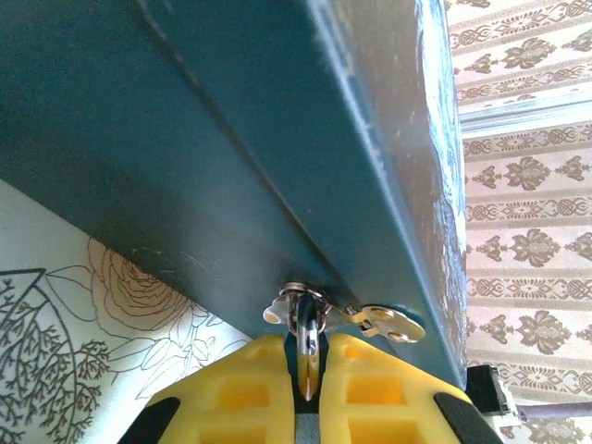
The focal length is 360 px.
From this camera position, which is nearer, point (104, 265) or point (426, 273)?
point (426, 273)

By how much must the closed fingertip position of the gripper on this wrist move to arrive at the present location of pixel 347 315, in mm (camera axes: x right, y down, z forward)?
(10, -12, -6)

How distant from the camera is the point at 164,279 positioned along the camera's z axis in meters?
0.10

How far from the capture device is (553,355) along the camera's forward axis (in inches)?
22.25

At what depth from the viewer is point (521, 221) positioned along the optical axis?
2.115 ft

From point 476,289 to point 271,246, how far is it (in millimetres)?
670

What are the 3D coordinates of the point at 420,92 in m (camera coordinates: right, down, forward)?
(0.023, -0.025, 0.069)

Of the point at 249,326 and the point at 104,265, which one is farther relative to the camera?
the point at 249,326

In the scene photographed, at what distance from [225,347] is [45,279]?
66 millimetres

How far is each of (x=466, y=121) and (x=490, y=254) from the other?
0.27 meters

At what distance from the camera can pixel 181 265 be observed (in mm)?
89

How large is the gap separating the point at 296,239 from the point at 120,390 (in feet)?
0.21

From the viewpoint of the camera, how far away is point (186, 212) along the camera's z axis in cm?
6.5

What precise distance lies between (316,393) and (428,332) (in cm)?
3.3

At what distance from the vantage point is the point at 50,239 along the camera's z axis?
0.257ft

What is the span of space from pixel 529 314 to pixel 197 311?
0.65 m

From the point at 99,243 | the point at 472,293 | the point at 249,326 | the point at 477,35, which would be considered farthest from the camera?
the point at 472,293

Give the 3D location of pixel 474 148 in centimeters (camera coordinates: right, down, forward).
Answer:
(35.3, -15.0, 72.3)

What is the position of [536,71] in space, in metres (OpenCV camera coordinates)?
(0.399, -0.254, 0.600)

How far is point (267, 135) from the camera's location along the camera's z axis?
1.74 inches

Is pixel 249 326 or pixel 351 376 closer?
pixel 351 376

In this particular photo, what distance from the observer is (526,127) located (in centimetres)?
68.2

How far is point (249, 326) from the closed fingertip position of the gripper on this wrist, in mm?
38

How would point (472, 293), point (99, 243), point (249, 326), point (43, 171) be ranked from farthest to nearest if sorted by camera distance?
point (472, 293) → point (249, 326) → point (99, 243) → point (43, 171)

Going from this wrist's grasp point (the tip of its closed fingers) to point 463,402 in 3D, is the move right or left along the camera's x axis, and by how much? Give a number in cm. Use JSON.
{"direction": "right", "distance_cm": 2.6}

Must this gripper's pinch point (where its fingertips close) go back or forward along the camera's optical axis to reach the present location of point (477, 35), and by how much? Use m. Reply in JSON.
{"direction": "forward", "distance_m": 0.447}

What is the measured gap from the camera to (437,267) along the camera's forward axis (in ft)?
0.26
